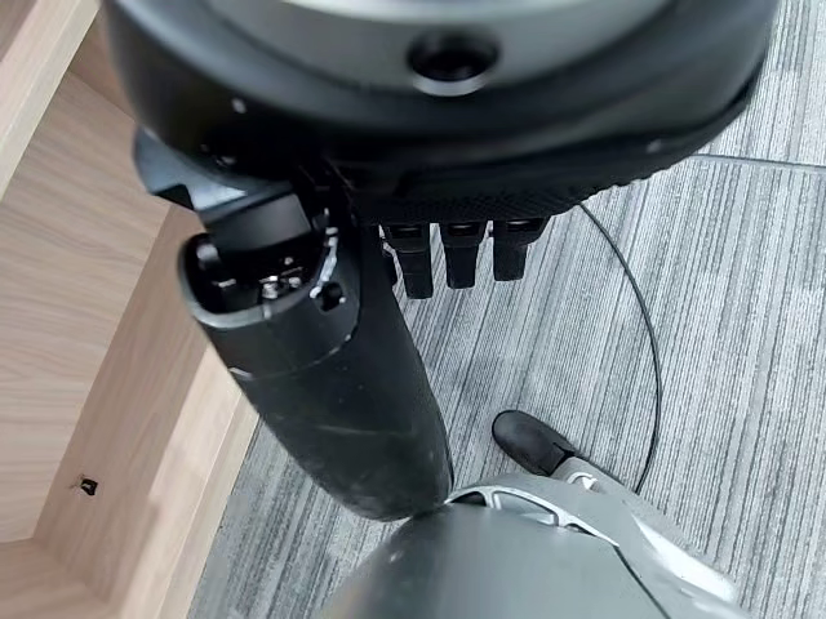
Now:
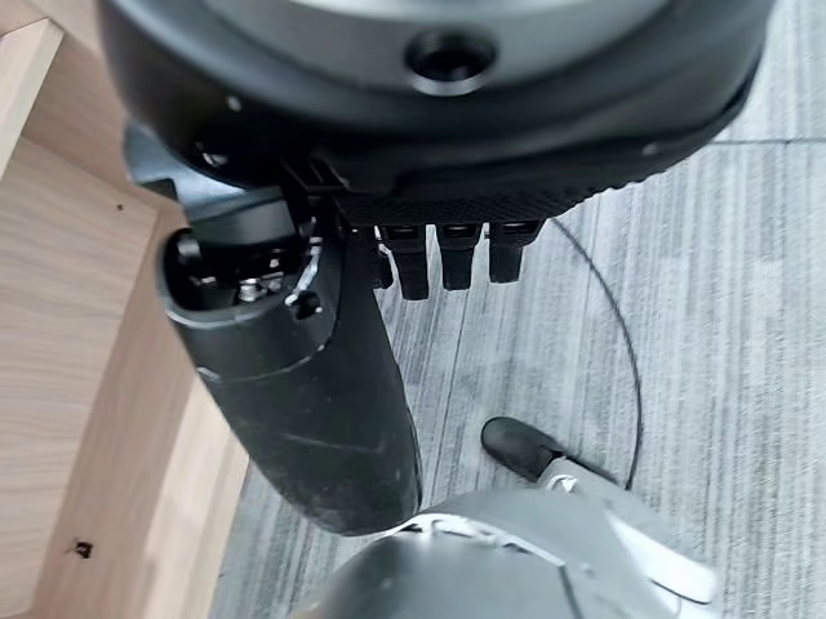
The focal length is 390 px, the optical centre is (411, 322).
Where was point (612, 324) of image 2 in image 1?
[640, 331]
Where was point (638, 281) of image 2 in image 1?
[672, 292]
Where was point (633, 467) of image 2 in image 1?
[642, 475]
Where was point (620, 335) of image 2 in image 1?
[646, 344]
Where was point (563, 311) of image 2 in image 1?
[591, 313]
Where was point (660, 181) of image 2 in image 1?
[708, 193]
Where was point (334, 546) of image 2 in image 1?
[335, 513]
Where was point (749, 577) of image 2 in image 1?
[745, 596]
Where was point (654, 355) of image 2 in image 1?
[679, 368]
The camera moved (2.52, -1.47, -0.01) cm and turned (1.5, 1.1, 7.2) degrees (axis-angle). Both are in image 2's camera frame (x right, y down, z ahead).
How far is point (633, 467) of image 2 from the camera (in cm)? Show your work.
In image 1: (642, 475)
Lens distortion: small
With the camera's turn undone = (642, 475) rotated by (-1.5, -1.1, -7.2) degrees = (652, 455)
Parallax in x = 652 − 633 = 19 px
Pixels from centre = 652 − 411 = 241 px
Depth = (focal length × move right − pixels from centre × move ahead) / parallax = (390 × 2.52 − 241 × (-0.01)) / 19 = (982.8 − (-2.41)) / 19 = 985.21 / 19 = 51.9 cm
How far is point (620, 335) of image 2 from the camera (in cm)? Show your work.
In image 1: (646, 344)
Lens distortion: small
With the camera's turn undone = (646, 344) rotated by (-1.5, -1.1, -7.2) degrees = (638, 325)
Parallax in x = 638 − 620 = 18 px
Pixels from centre = 638 − 411 = 227 px
Depth = (focal length × move right − pixels from centre × move ahead) / parallax = (390 × 2.52 − 227 × (-0.01)) / 18 = (982.8 − (-2.27)) / 18 = 985.07 / 18 = 54.7 cm
